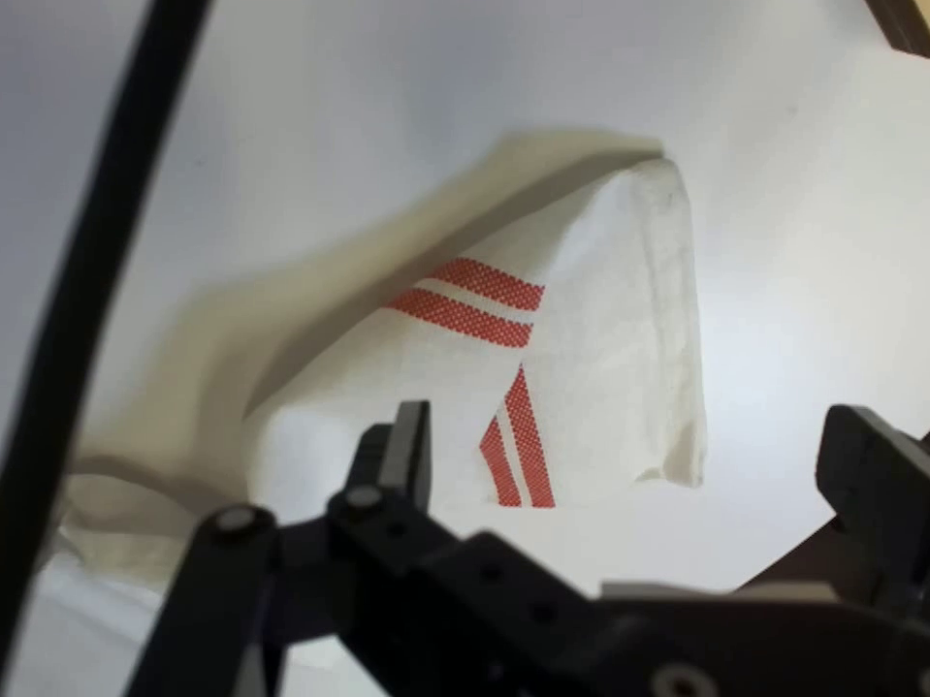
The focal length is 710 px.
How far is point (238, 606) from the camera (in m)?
0.09
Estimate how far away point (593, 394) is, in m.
0.29
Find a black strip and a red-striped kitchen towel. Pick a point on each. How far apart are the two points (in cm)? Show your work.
Black strip: pixel (149, 99), depth: about 22.0 cm
Red-striped kitchen towel: pixel (541, 336), depth: about 27.0 cm
Gap in the image plane: about 14.4 cm
Depth gap = 27.0 - 22.0 = 5.0 cm
Total distance = sqrt(gap in the image plane^2 + depth gap^2) = sqrt(14.4^2 + 5.0^2) = 15.2 cm
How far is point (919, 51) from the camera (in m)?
0.21
